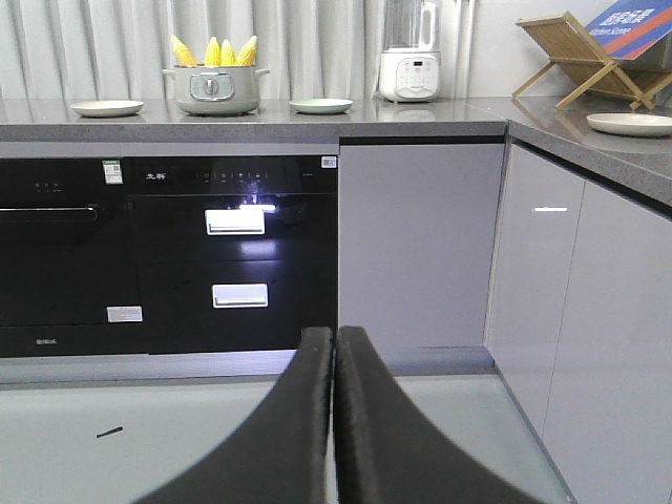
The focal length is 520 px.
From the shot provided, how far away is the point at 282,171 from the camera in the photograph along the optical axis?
1.452 meters

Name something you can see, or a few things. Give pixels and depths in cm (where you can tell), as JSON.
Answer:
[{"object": "wooden rack", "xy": [578, 47]}, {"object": "blender", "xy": [410, 54], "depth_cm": 175.2}, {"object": "corn", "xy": [215, 50], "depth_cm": 159.5}]

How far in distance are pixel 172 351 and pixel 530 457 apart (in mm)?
1075

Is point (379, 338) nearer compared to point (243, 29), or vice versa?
point (379, 338)

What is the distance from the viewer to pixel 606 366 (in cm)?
97.4

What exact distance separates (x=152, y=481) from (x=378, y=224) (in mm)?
890

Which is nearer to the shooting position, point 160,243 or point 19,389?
point 160,243

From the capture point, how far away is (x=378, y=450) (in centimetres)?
7.1

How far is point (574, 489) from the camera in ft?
3.628

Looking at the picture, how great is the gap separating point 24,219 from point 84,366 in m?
0.503

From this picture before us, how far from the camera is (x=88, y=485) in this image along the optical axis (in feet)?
4.259

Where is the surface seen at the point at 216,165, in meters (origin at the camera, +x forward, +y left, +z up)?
(1.436, 0.328, 0.193)

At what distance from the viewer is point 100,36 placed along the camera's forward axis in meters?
1.885

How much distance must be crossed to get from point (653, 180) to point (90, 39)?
1.869 meters

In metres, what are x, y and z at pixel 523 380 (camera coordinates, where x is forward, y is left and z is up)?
(1.366, -0.485, -0.377)

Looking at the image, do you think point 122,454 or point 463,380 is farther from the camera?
point 463,380

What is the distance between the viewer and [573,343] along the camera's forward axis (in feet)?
3.600

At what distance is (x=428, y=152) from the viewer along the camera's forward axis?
1.441 metres
